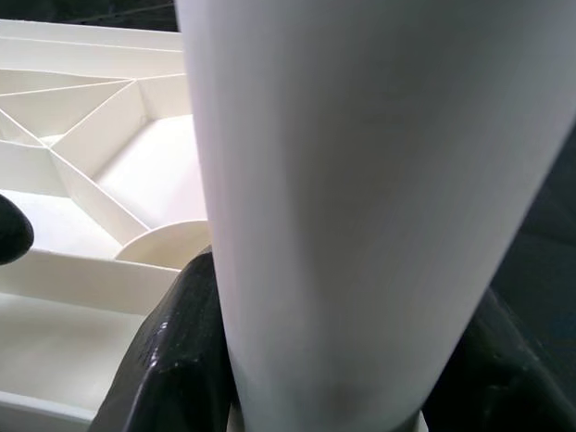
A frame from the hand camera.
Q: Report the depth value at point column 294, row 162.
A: approx. 4.8 centimeters
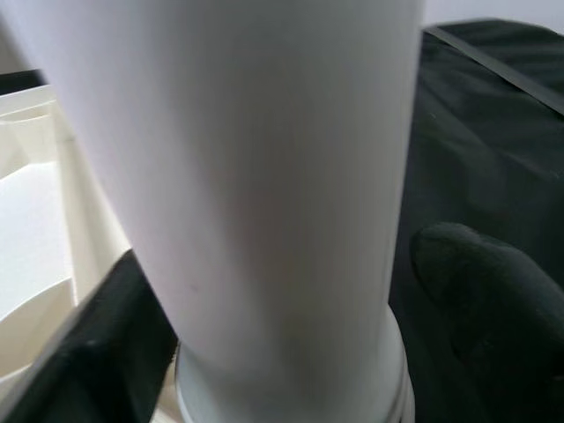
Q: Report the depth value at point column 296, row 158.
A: approx. 4.1 centimeters
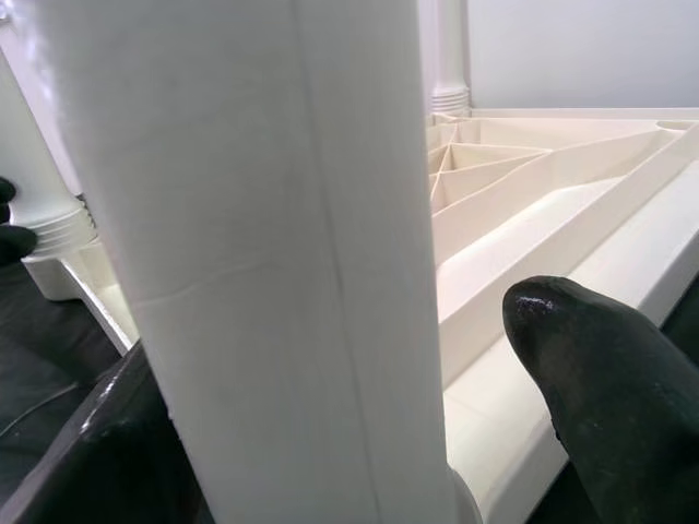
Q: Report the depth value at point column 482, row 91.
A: approx. 54.8 centimeters
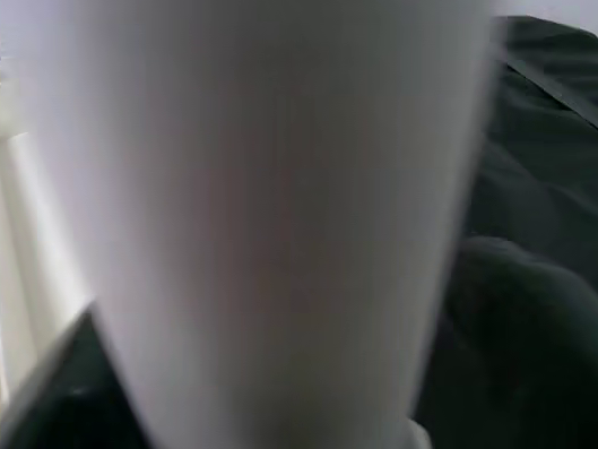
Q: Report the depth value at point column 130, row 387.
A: approx. 6.7 centimeters
